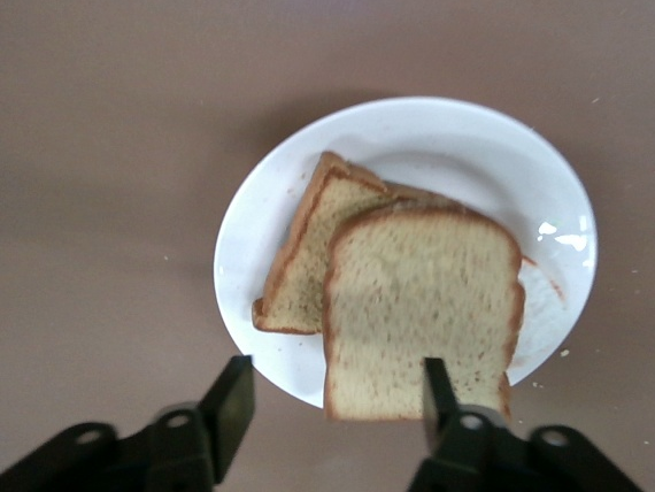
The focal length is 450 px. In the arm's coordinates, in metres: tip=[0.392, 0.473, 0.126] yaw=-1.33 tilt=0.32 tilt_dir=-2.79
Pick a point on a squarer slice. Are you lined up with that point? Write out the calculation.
Squarer slice: at (301, 268)
Spot straight below the gripper: (342, 272)
Offset right in the picture ≈ -0.023 m
Offset up in the picture ≈ -0.007 m
Picture right, in the arm's axes = (cos(yaw), sin(yaw)) = (cos(-1.33), sin(-1.33)) = (0.238, -0.971)
Picture up, in the arm's axes = (-sin(yaw), cos(yaw)) = (0.971, 0.238)
Move = offset right × picture right + offset up × picture up = -0.023 × (0.238, -0.971) + (-0.007) × (0.971, 0.238) = (-0.012, 0.021) m
Goal = tip + move = (0.392, 0.473) + (-0.012, 0.021) = (0.380, 0.494) m
Length of the move = √((-0.012)² + 0.021²) = 0.024 m
Lined up (within 0.02 m)? 0.024 ≥ 0.02, so no
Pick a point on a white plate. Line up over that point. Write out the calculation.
White plate: at (460, 130)
Spot straight below the gripper: (342, 272)
Offset right in the picture ≈ 0.062 m
Offset up in the picture ≈ 0.067 m
Picture right, in the arm's axes = (cos(yaw), sin(yaw)) = (cos(-1.33), sin(-1.33)) = (0.238, -0.971)
Picture up, in the arm's axes = (-sin(yaw), cos(yaw)) = (0.971, 0.238)
Move = offset right × picture right + offset up × picture up = 0.062 × (0.238, -0.971) + 0.067 × (0.971, 0.238) = (0.080, -0.044) m
Goal = tip + move = (0.392, 0.473) + (0.080, -0.044) = (0.472, 0.429) m
Length of the move = √(0.080² + (-0.044)²) = 0.091 m
Lined up before the move (within 0.02 m)? 0.091 ≥ 0.02, so no
